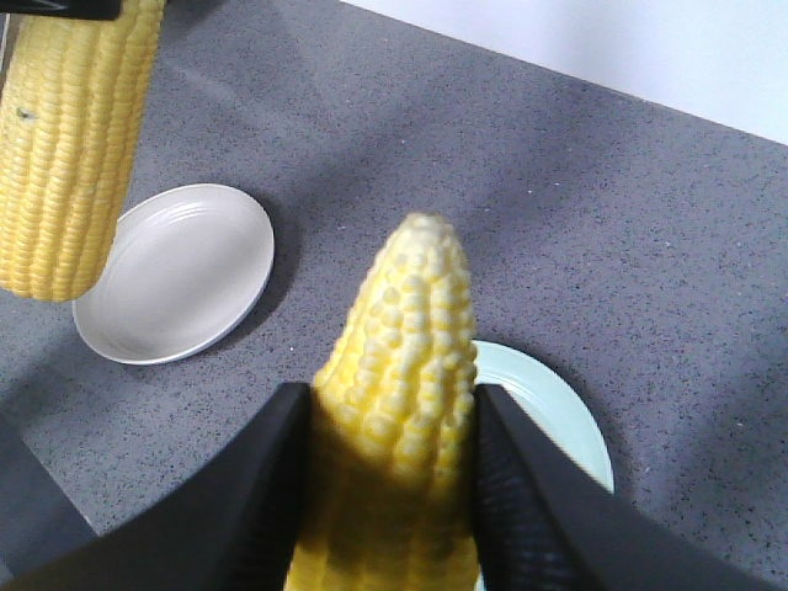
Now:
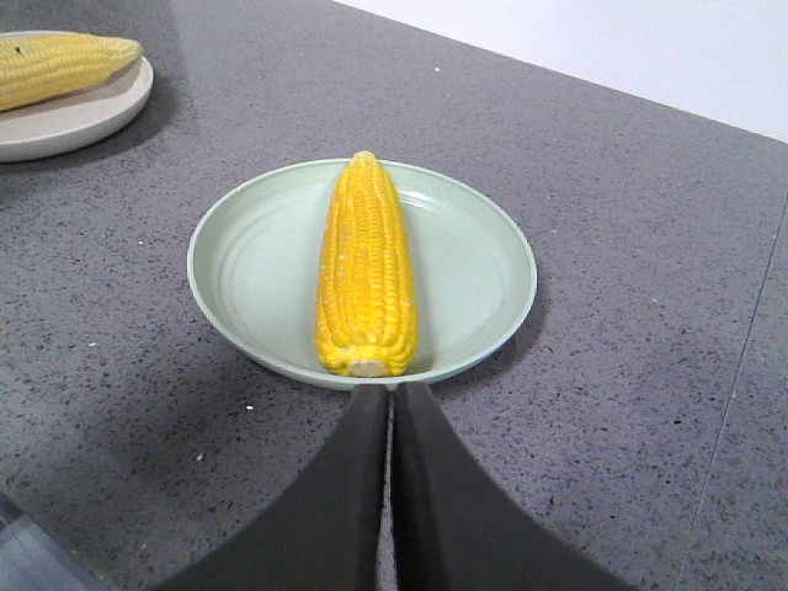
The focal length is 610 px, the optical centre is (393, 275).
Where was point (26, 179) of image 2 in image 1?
[198, 366]
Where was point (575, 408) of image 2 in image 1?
out of view
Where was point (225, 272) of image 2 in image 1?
hidden
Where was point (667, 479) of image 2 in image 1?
out of view
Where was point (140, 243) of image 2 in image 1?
hidden
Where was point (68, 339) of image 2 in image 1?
hidden
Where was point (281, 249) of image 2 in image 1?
hidden
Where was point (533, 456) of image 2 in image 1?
out of view
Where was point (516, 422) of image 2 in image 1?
out of view
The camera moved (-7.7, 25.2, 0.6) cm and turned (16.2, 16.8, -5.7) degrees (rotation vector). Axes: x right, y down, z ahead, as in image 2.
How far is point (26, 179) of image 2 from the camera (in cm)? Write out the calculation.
Match in image 1: (198, 366)
Lens distortion: small
Corrected for the turn = (198, 366) rotated by (-16.2, -16.8, 5.7) degrees = (-80, 553)
Shift in y = 553 - 179 = 374 px
Pixels from centre = 553 - 275 = 278 px
Depth = (focal length * move down - pixels from centre * move ahead) / shift = (610 * 25.2 - 278 * 0.6) / 374 = (15372 - 166.8) / 374 = 15205.2 / 374 = 40.7 cm
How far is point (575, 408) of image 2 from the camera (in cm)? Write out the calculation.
Match in image 1: out of view, so can't triangulate
Estimated depth ≈ 29.6 cm
